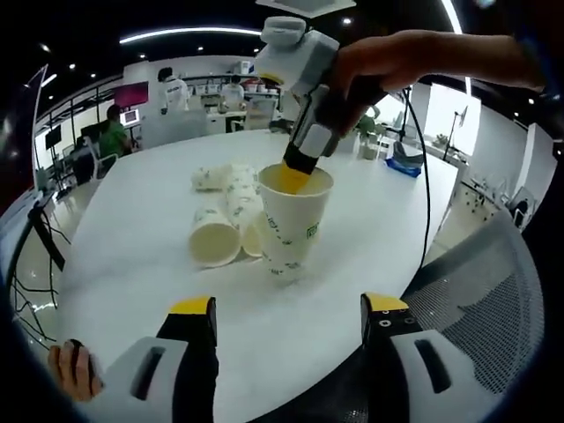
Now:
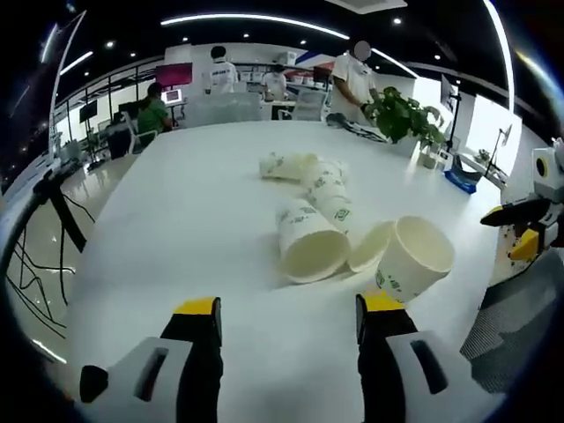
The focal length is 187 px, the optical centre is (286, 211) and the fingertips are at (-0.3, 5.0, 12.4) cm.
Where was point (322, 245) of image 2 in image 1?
[216, 235]
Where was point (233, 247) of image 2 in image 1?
[167, 247]
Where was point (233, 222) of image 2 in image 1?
[169, 229]
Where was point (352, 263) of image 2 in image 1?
[248, 249]
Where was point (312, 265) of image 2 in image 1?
[216, 253]
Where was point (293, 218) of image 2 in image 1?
[198, 218]
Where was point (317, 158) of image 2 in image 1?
[233, 167]
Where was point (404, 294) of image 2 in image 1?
[276, 264]
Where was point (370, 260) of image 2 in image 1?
[260, 245]
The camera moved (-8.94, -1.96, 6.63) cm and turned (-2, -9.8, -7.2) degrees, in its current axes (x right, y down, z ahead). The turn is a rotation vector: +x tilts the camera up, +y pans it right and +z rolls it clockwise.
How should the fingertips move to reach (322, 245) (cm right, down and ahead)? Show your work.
In image 1: (216, 235)
Lens distortion: too large to triangulate
Depth by eye: about 17.9 cm
Right of the camera: about 3.6 cm
Down from the camera: about 3.3 cm
From the fingertips = (right, down, depth) - fingertips = (3.6, 3.3, 17.9) - (-0.3, 5.0, 12.4) = (3.9, -1.7, 5.5) cm
Between the fingers? no
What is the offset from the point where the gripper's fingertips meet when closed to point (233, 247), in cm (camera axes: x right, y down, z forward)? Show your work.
In image 1: (167, 247)
Lens distortion: too large to triangulate
Depth by eye: about 23.5 cm
Right of the camera: about -6.9 cm
Down from the camera: about 4.6 cm
From the fingertips = (right, down, depth) - fingertips = (-6.9, 4.6, 23.5) - (-0.3, 5.0, 12.4) = (-6.6, -0.4, 11.1) cm
Between the fingers? no
